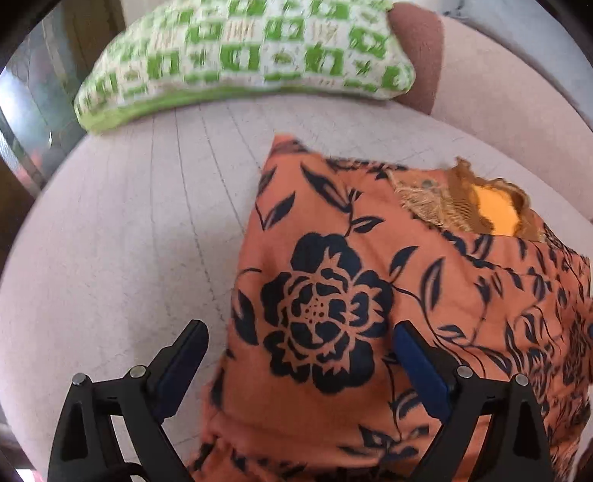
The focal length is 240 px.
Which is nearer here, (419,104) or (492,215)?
(492,215)

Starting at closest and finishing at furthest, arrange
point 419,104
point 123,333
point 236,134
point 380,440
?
point 380,440, point 123,333, point 236,134, point 419,104

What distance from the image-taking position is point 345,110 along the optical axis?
24.8 cm

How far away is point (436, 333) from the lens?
11.1 cm

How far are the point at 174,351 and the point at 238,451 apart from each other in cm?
6.1

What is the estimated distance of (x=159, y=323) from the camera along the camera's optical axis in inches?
4.56

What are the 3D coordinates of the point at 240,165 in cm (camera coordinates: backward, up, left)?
(-18.6, 6.4, 4.7)

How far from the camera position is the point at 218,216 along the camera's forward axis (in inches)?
6.19

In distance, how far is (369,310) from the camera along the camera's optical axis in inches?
4.31

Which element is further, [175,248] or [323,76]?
[323,76]

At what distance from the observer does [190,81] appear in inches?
8.73

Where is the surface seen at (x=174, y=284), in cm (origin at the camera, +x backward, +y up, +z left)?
(-13.0, -2.6, 7.5)

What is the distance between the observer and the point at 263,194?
0.126 meters

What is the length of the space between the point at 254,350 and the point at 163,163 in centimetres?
18.9

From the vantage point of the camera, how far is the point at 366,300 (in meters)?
0.111

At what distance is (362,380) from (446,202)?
0.151 m

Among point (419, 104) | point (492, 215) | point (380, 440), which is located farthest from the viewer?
point (419, 104)

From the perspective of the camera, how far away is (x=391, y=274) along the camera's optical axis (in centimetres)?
12.0

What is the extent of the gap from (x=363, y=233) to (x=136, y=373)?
0.127 m

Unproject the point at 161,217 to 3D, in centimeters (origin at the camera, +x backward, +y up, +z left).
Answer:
(-15.7, 1.9, 10.2)

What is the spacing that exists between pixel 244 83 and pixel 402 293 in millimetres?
287

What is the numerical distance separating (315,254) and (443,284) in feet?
0.272

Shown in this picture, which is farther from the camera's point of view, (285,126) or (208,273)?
(285,126)
